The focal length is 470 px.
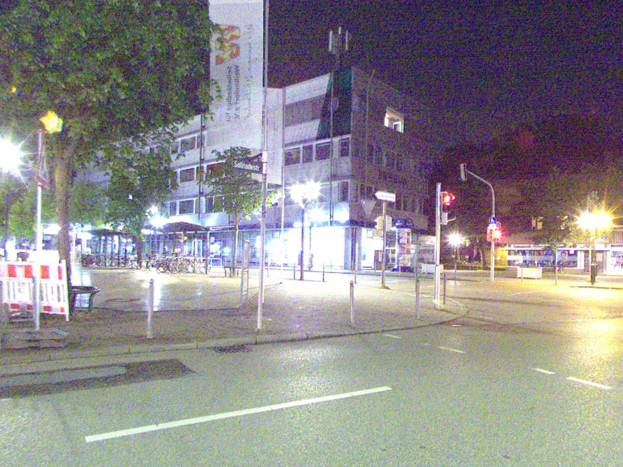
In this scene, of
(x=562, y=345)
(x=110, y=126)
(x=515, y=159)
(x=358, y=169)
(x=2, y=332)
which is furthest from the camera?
(x=515, y=159)

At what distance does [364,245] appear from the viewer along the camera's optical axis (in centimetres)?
4174

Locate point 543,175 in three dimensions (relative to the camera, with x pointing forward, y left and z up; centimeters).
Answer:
(5233, -2549, 605)

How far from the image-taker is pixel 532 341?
8.03 meters

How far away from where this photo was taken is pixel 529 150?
67.1 m

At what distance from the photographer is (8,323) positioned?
25.8 ft

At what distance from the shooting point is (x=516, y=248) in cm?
5491

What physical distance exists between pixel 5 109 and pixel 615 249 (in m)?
54.5

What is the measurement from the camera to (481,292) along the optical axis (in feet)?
61.0

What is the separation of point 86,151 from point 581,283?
2395cm

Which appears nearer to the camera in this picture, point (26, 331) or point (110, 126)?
point (26, 331)

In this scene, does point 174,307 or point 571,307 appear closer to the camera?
point 174,307

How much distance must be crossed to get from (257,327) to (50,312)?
410 centimetres

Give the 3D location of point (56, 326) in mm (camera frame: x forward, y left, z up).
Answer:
(6681, 3689, -1298)

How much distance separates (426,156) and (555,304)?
116 feet

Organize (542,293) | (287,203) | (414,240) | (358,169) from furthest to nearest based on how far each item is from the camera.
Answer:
(414,240) → (287,203) → (358,169) → (542,293)

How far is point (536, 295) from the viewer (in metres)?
17.5

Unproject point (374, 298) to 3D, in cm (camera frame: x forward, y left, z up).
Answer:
(1403, -186, -188)

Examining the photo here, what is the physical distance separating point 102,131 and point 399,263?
3062 cm

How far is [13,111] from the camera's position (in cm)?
865

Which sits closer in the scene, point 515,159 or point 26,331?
point 26,331

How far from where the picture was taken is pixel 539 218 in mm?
46408

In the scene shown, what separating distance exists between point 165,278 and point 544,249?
1866 inches
